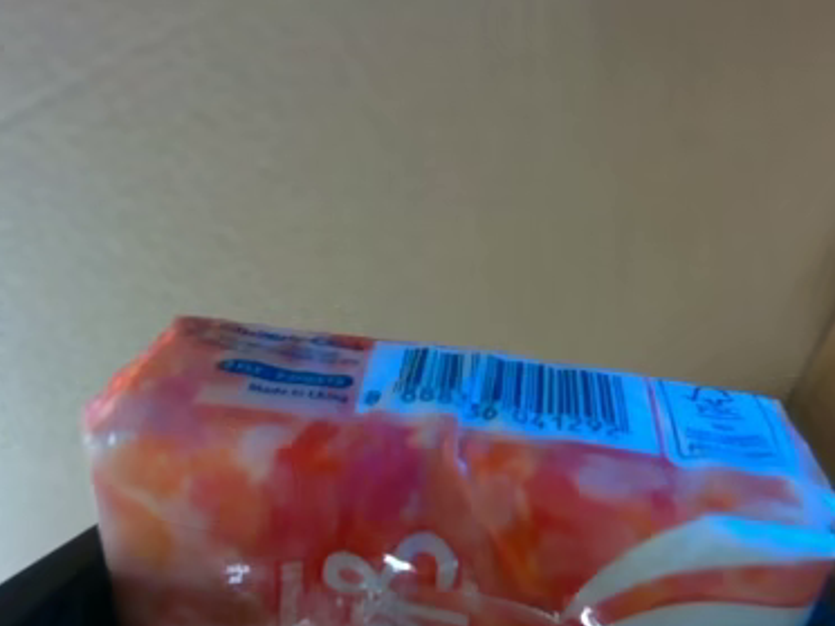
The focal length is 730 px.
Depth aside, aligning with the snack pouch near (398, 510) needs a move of 0.1 inches left and 1.0 inches up.
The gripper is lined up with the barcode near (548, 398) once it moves 0.5 inches right and 1.2 inches up.
